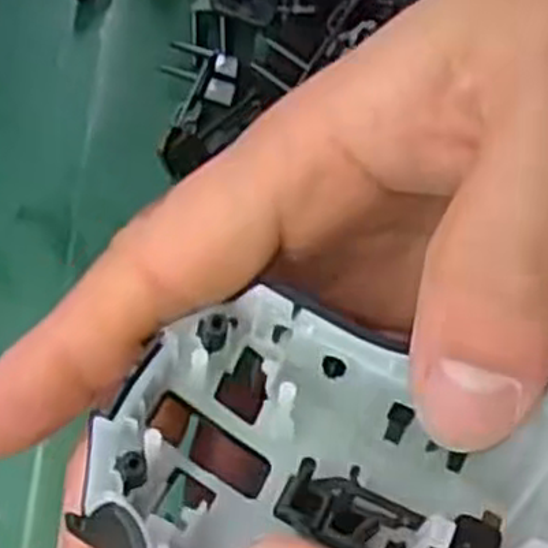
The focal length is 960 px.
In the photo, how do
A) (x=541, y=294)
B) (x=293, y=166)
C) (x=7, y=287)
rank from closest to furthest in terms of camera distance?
1. (x=541, y=294)
2. (x=293, y=166)
3. (x=7, y=287)

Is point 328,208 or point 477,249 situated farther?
point 328,208

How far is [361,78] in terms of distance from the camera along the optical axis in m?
0.180

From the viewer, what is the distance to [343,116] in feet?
0.584

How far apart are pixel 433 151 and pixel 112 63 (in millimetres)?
169

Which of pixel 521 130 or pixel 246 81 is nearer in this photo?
pixel 521 130

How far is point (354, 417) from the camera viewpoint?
0.642 feet

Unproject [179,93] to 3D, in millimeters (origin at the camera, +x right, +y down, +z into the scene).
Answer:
(-30, -57, 312)

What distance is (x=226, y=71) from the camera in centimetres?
30.9

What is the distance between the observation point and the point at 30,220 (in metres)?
0.306

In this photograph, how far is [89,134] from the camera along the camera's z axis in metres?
0.314

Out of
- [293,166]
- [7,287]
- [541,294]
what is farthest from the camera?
[7,287]

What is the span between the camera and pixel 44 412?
0.603ft

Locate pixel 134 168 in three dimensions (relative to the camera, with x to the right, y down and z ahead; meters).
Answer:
(-0.044, -0.033, 0.309)

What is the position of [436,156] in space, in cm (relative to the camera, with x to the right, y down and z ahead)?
(3.0, -2.2, 18.0)

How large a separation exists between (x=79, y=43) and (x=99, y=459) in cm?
19.2

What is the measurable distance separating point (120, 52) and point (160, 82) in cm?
1.9

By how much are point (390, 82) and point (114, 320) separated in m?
0.067

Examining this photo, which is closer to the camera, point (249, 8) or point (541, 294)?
point (541, 294)

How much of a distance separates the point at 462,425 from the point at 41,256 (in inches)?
6.96

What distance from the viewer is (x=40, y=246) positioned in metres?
0.304

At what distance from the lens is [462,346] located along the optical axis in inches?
6.32

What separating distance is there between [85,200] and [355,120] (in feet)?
0.492
